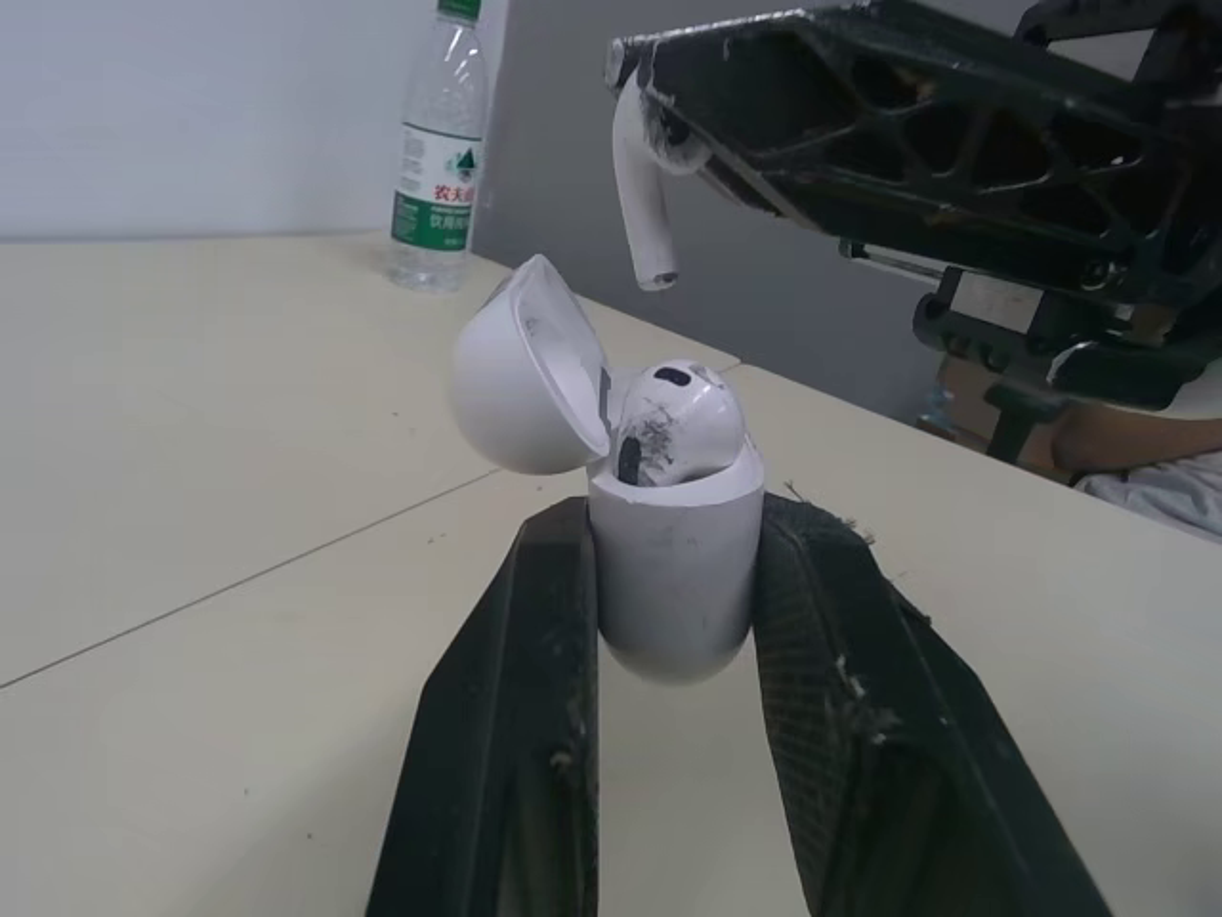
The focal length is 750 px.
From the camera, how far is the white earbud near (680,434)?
7.9cm
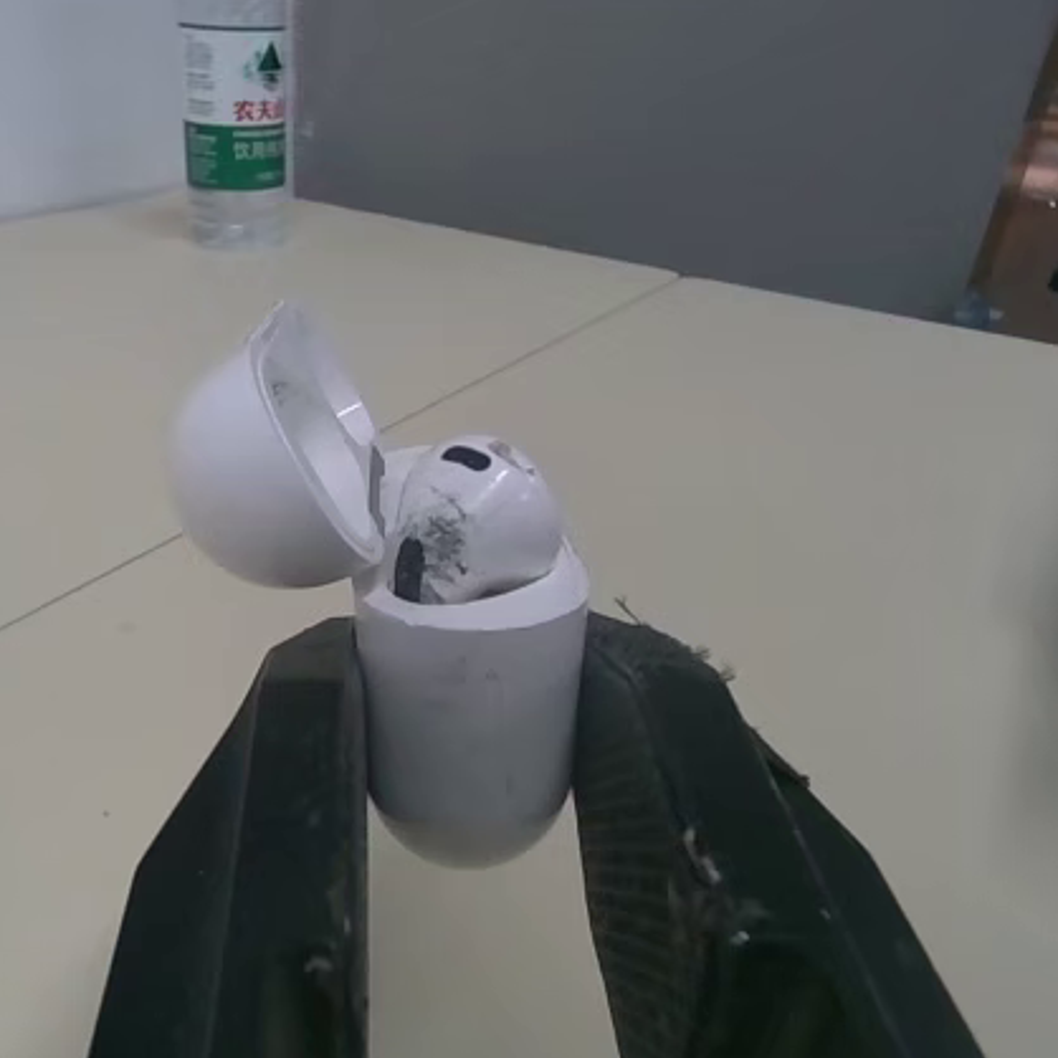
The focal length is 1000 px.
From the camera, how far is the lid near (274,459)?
7.3cm
